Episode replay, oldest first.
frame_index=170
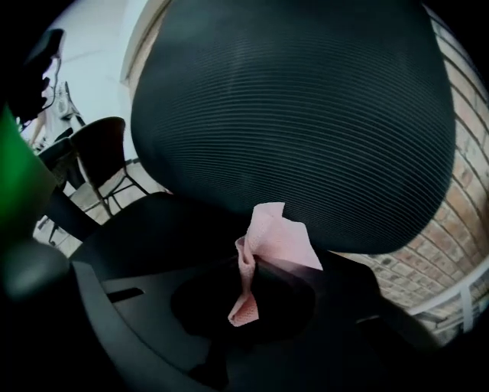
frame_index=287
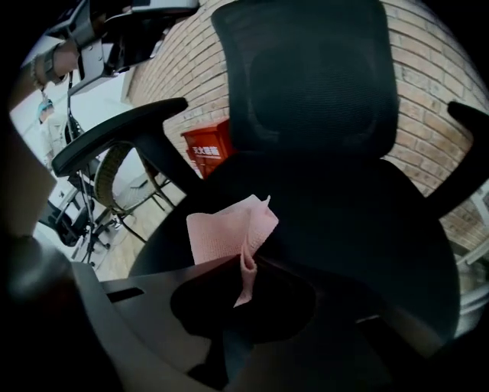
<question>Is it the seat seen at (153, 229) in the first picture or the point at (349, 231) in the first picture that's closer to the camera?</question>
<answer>the point at (349, 231) in the first picture</answer>
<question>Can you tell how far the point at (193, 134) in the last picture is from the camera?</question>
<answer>0.551 m</answer>
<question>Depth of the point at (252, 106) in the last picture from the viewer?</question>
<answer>0.264 m</answer>
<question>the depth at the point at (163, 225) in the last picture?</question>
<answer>0.171 m</answer>
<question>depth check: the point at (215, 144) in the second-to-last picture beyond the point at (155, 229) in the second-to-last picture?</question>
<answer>nope</answer>
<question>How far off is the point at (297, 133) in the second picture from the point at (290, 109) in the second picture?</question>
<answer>0.065 m</answer>
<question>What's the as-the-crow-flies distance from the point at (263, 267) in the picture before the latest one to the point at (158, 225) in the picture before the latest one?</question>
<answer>0.182 m</answer>
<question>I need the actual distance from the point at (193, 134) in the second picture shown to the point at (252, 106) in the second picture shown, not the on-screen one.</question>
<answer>0.425 m</answer>
